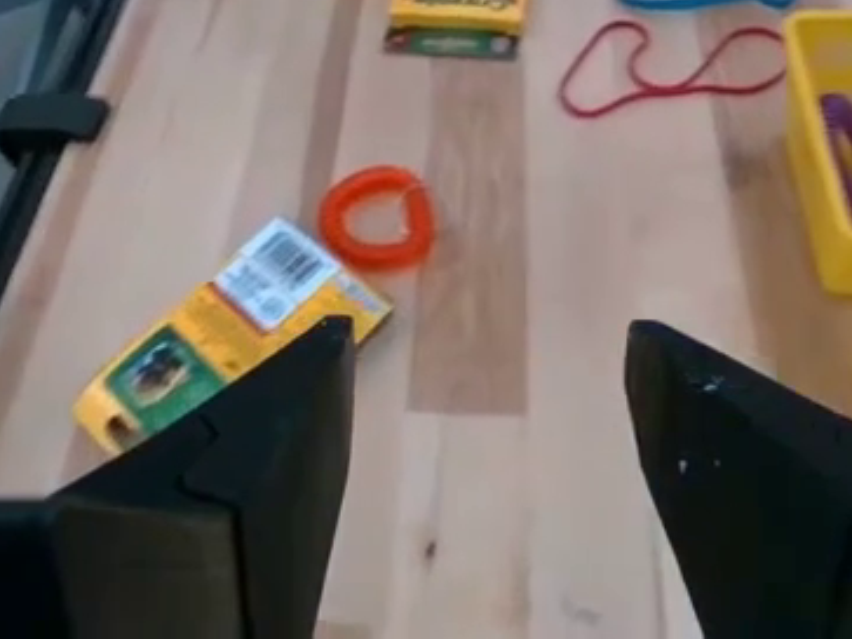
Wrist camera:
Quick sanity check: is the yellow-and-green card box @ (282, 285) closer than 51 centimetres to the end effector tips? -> Yep.
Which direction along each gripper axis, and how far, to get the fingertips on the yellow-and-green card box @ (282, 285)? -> Left: 6.7 centimetres, down: 8.0 centimetres, forward: 18.8 centimetres.
